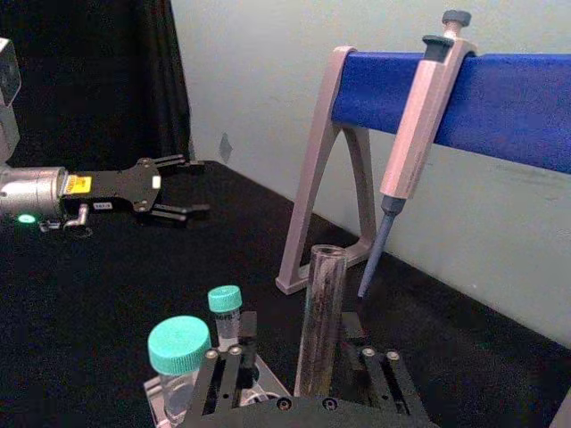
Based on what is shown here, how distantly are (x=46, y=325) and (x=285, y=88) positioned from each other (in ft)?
1.605

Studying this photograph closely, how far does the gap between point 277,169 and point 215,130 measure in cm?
27.2

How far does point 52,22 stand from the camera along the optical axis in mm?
778

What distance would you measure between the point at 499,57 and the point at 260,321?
0.319m

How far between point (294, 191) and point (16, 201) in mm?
431

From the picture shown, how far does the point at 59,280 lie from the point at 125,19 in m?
0.708

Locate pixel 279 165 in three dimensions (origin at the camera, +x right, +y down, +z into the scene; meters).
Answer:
(-0.007, -0.096, 0.691)

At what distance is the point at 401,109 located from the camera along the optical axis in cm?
29.7

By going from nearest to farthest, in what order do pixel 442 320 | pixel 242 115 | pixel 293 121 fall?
pixel 442 320 → pixel 293 121 → pixel 242 115

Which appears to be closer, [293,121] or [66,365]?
[66,365]

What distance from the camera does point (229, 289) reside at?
0.774 feet

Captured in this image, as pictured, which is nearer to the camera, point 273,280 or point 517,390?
point 517,390

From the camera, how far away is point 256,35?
0.639 m

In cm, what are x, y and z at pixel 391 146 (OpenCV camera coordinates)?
(14.4, -9.0, 46.7)

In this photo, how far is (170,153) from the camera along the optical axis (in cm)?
101.6

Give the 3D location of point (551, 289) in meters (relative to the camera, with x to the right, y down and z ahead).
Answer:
(0.268, 0.075, 0.348)

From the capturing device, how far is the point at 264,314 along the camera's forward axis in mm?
395

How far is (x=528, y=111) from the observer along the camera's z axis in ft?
0.734

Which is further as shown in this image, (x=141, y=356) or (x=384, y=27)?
(x=384, y=27)

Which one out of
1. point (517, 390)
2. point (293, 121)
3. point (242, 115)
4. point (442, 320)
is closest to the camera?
point (517, 390)

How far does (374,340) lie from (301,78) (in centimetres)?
41.7

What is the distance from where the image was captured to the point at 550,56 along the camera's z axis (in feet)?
0.714

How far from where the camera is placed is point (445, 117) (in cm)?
26.6
